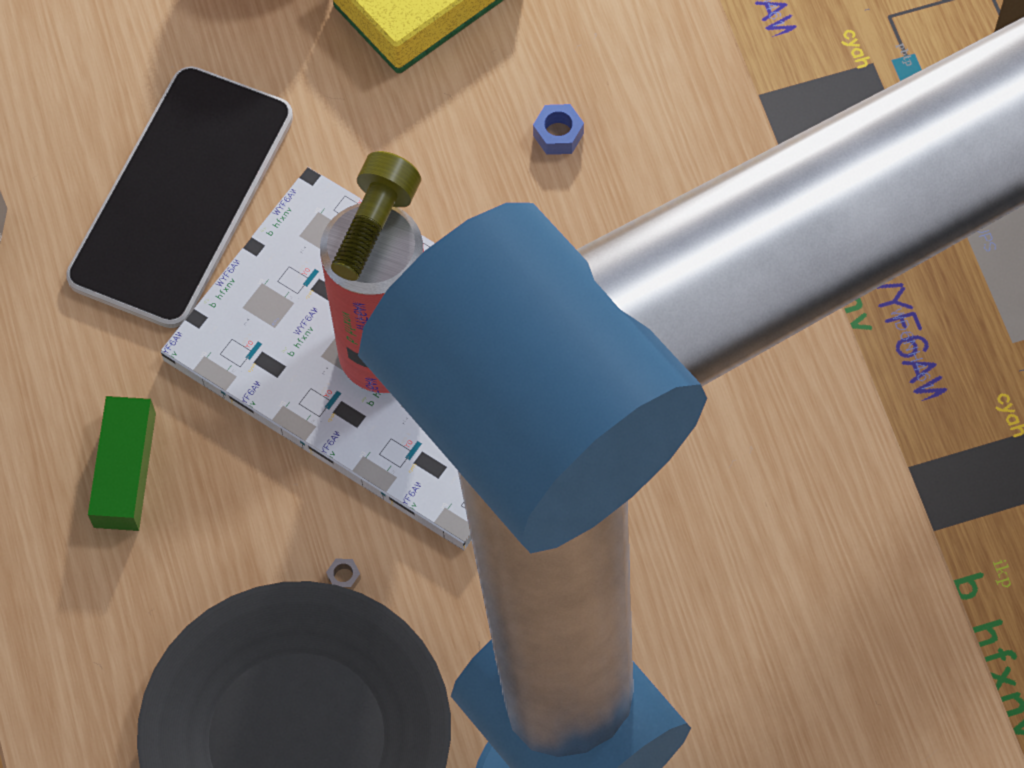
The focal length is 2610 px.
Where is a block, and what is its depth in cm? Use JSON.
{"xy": [122, 463], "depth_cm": 142.1}
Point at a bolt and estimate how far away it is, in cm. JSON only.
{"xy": [382, 195], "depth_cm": 131.8}
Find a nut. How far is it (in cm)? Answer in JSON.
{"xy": [344, 565], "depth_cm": 141.1}
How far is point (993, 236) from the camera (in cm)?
218.5
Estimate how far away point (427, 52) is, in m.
1.54
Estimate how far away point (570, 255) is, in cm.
82.0
